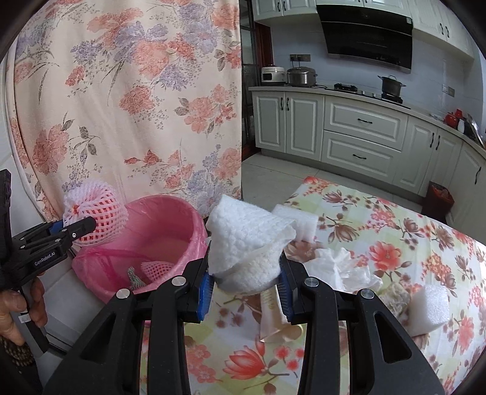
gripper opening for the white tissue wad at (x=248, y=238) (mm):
38
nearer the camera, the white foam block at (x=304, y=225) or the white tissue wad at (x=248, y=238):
white tissue wad
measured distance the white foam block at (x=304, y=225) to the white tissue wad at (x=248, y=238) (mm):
244
